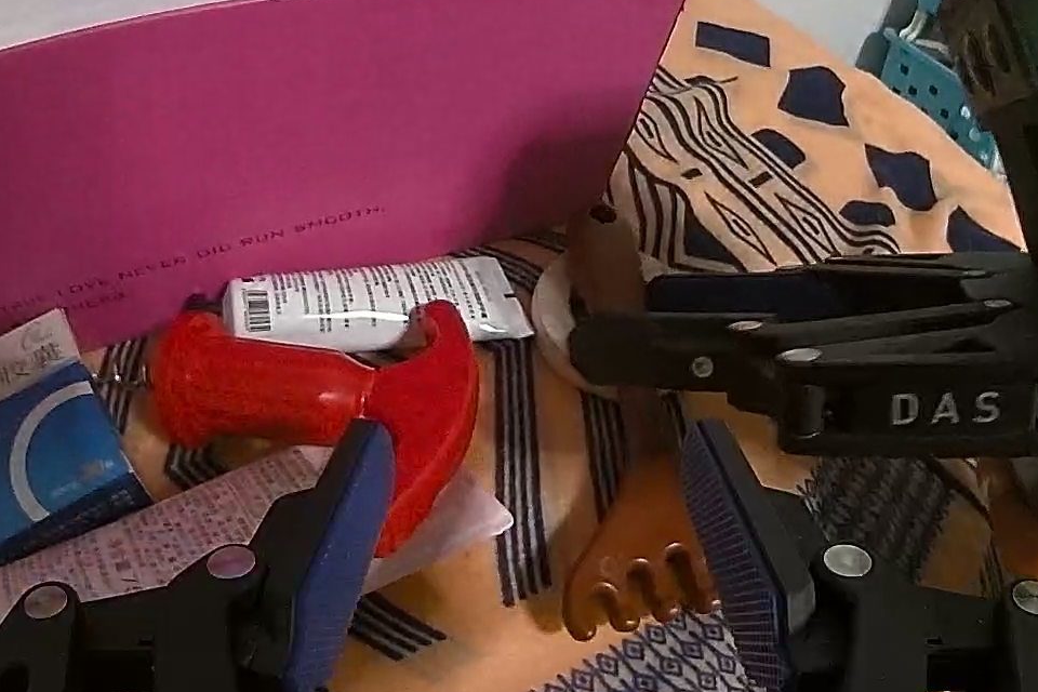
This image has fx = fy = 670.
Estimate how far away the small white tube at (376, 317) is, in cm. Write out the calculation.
True span ≈ 2.5 cm
Endpoints: (373, 267), (379, 349)
Apparent span = √((379 - 373)² + (349 - 267)²) = 82 px
Depth = focal length · true span / apparent span = 670 · 2.5 / 82 = 20.4 cm
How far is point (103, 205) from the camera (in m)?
0.14
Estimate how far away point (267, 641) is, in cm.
6.4
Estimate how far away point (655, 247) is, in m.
0.26
